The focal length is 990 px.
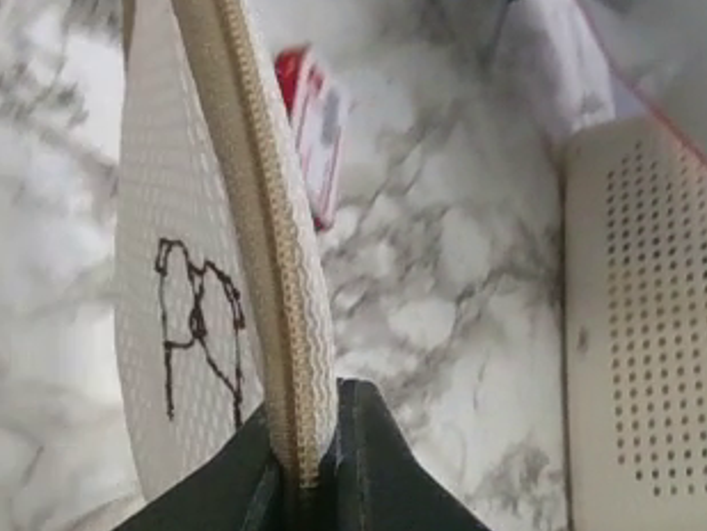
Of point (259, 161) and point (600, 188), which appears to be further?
point (600, 188)

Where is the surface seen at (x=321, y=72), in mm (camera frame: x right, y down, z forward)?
(-13, -80, 415)

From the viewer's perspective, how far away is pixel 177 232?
15.7cm

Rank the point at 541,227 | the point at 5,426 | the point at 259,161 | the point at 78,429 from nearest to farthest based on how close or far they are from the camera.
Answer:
the point at 259,161
the point at 5,426
the point at 78,429
the point at 541,227

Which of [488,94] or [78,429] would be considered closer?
[78,429]

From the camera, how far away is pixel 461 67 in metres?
0.59

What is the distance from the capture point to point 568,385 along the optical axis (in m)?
0.65

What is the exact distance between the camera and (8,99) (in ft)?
0.93

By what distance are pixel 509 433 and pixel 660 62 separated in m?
0.24

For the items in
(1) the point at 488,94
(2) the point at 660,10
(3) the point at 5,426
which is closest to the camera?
(3) the point at 5,426

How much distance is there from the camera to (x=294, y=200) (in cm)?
11.0

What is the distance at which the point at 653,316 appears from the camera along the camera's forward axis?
636 millimetres

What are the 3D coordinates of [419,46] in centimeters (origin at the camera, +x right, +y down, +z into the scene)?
(3.7, -12.0, 54.7)

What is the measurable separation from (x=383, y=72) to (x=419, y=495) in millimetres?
421

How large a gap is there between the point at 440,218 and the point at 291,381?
0.43 meters

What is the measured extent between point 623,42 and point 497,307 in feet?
0.67

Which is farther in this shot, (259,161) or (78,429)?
(78,429)

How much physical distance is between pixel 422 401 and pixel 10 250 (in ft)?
0.82

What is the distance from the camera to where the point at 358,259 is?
1.463 ft

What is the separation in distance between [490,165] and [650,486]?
219 mm

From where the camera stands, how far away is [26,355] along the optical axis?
27.4 centimetres

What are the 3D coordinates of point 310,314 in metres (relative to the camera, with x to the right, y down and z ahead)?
(-0.005, 0.005, 0.108)

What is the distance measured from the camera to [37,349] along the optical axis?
0.28 meters
